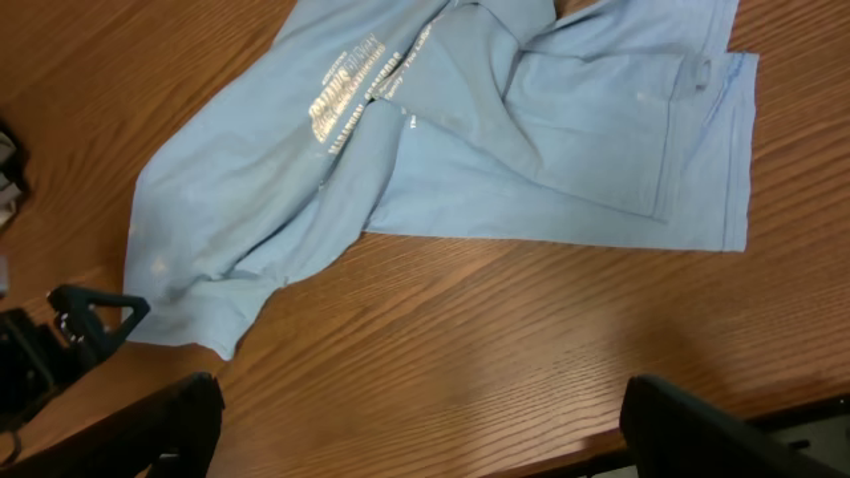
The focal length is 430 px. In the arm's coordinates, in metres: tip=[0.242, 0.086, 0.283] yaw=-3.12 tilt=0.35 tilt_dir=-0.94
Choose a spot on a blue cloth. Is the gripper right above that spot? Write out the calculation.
Blue cloth: pixel (458, 118)
Spot straight below the gripper: (491, 230)
Offset right in the image ≈ -0.030 m
Offset up in the image ≈ 0.096 m
Image right, in the arm's axes = (cos(yaw), sin(yaw)) = (cos(-3.12), sin(-3.12)) = (-1.000, -0.022)
Image up, in the arm's axes = (-sin(yaw), cos(yaw)) = (0.022, -1.000)
Move = offset right · image right + offset up · image up = -0.030 · (-1.000, -0.022) + 0.096 · (0.022, -1.000) = (0.032, -0.095) m
New position = tip + move = (0.242, 0.086) + (0.032, -0.095) = (0.274, -0.009) m
Distance to move = √(0.032² + (-0.095)²) = 0.100 m
Lined up (within 0.02 m)? 0.100 ≥ 0.02, so no
